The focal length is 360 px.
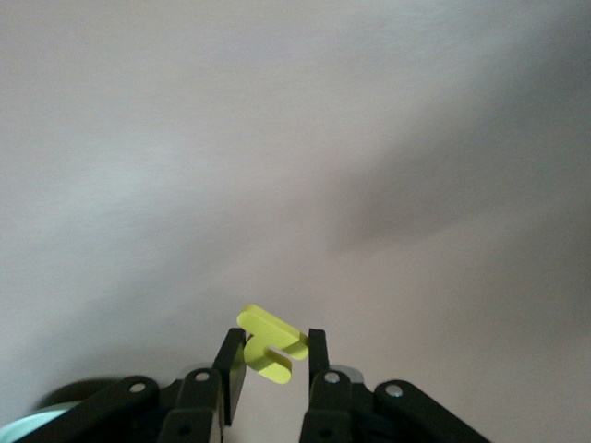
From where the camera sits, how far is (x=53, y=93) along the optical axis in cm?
22.0

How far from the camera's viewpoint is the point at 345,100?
8.58 inches

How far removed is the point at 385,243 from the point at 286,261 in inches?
2.74

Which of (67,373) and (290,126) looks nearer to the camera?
(290,126)

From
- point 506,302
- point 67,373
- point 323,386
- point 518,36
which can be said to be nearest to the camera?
point 323,386

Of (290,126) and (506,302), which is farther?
(506,302)

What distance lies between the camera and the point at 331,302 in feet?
0.856

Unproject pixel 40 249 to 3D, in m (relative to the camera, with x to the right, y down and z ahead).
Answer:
(-0.184, 0.017, 0.252)

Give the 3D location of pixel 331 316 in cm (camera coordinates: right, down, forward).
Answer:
(2.5, 6.7, 26.4)

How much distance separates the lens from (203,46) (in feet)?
0.689

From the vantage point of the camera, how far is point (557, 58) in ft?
0.686

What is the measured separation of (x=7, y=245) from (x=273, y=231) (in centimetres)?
19.0

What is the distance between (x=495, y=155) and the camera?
8.93 inches

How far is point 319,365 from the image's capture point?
129mm

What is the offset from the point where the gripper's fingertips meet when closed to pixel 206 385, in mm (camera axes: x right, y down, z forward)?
(-19, -11, -51)

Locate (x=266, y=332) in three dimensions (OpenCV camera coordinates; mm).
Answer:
(-14, 47, 155)

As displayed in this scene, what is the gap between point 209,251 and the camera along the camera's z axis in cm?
25.0

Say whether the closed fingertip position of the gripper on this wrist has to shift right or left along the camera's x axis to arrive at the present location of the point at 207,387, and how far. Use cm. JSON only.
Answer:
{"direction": "left", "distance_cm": 1.8}

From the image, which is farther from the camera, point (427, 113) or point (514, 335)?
point (514, 335)

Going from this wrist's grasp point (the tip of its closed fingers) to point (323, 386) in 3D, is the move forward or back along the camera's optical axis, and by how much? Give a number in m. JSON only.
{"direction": "back", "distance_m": 0.051}

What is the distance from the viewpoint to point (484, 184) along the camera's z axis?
0.763 feet

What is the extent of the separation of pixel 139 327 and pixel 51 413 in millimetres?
92

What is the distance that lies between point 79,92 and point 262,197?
0.130 meters

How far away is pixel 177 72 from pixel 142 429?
7.49 inches

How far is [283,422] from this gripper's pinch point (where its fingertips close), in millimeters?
166

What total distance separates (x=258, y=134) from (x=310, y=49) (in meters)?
0.059

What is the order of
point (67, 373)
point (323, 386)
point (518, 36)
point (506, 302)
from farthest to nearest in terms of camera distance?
point (67, 373)
point (506, 302)
point (518, 36)
point (323, 386)
